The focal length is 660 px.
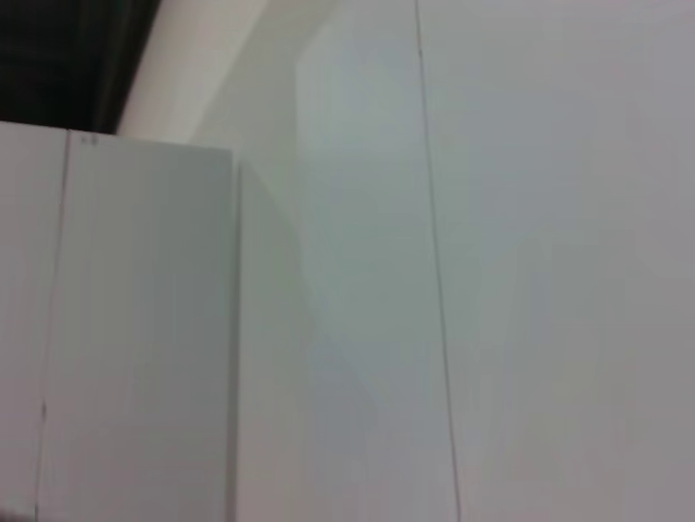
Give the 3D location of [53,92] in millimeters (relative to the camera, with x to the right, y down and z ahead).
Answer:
(-2134, -1204, 4708)

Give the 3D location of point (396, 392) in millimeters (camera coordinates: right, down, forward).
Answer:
(46, 142, 722)

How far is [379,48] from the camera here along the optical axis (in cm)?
79.9

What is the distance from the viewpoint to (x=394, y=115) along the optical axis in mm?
760

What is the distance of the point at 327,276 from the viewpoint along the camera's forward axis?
88.9 cm

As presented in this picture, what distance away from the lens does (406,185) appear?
2.392 ft

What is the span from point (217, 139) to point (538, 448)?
1.09 metres

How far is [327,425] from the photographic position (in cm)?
86.1

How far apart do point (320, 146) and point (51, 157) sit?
70.0cm

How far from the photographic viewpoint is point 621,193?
487mm

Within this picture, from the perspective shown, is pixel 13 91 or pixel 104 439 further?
pixel 13 91

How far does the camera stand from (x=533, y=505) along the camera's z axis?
545 mm

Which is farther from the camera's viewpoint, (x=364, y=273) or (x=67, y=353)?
(x=67, y=353)

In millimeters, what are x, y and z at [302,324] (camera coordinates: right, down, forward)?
(-76, 90, 955)

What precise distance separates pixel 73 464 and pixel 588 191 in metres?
1.05

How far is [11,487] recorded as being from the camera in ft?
3.79

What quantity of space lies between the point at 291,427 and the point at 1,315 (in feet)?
2.08

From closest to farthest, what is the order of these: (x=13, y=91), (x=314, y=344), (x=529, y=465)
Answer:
(x=529, y=465) < (x=314, y=344) < (x=13, y=91)

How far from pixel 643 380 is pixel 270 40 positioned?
903 millimetres

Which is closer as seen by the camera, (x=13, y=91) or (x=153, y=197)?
(x=153, y=197)

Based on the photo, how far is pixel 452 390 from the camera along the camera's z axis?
0.64 m

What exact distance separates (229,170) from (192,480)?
638 millimetres

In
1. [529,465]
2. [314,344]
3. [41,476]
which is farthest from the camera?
[41,476]
